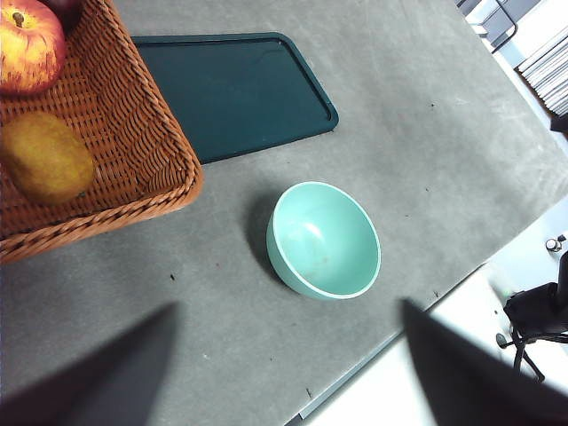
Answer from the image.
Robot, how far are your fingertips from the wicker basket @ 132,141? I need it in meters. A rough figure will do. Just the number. 0.29
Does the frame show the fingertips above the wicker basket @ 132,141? no
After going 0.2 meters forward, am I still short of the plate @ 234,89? yes
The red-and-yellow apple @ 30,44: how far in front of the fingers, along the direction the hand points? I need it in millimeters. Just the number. 219
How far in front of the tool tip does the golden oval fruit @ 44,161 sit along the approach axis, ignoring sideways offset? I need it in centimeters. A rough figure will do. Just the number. 17
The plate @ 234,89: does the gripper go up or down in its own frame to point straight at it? up
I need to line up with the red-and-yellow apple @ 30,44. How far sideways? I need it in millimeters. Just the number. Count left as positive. +194
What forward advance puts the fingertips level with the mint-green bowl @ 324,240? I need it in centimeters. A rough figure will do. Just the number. 30
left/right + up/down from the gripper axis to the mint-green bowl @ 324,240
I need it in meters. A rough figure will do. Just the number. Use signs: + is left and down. (-0.04, +0.11)
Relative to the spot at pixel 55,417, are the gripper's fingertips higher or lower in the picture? higher
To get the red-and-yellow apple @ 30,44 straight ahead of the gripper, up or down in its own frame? up
